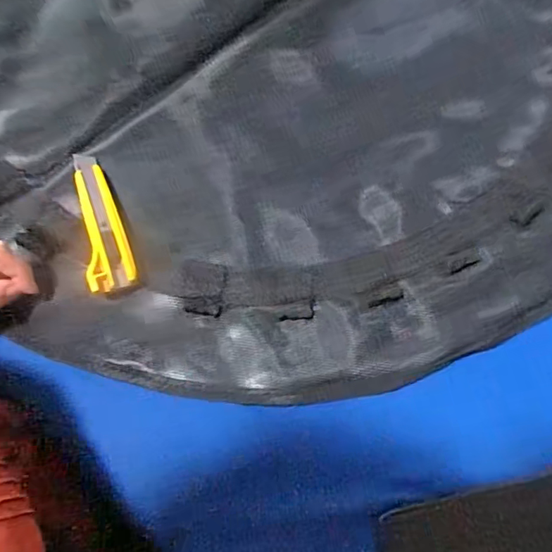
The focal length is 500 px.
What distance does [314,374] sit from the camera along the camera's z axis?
426 mm

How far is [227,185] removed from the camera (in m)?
0.503

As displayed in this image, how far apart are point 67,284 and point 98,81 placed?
23.3 cm

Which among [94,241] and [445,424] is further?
[94,241]

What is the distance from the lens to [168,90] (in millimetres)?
524

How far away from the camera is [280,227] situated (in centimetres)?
48.4

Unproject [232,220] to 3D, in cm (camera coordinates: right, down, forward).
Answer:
(-4.3, -5.5, 48.7)

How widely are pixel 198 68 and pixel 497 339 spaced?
1.333ft

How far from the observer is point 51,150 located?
0.503 m

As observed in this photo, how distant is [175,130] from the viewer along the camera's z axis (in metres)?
0.513

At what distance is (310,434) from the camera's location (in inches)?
16.18

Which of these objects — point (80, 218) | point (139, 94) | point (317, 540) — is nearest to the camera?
point (317, 540)

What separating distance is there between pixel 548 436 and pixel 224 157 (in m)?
0.387

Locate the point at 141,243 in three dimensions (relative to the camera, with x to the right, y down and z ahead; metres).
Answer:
(-0.127, -0.031, 0.470)

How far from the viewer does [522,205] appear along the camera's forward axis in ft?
1.570

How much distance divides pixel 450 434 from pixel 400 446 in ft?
0.141

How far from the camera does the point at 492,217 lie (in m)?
0.474

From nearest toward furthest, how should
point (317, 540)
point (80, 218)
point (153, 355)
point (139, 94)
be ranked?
1. point (317, 540)
2. point (153, 355)
3. point (80, 218)
4. point (139, 94)

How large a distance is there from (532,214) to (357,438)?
10.68 inches

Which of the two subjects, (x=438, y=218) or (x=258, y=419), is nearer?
(x=258, y=419)

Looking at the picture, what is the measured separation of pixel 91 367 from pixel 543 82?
55.5 centimetres

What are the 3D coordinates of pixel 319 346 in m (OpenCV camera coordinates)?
(0.038, 0.062, 0.433)

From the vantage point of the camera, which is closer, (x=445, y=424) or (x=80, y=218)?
(x=445, y=424)
